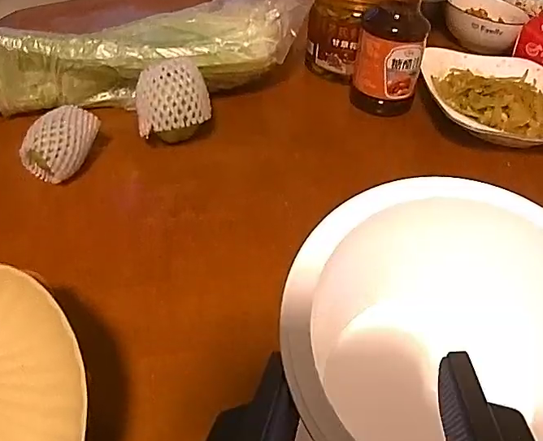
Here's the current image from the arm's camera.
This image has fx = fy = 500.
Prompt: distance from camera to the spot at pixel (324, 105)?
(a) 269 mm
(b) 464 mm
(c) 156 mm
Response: b

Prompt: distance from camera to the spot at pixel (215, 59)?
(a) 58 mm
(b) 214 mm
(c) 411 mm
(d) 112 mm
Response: c

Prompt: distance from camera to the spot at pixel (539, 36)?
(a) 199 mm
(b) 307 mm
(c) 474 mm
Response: c

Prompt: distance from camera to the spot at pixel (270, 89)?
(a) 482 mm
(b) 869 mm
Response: a

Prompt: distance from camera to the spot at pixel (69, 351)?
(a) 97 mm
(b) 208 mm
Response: b

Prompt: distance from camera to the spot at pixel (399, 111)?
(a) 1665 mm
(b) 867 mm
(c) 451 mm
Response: c

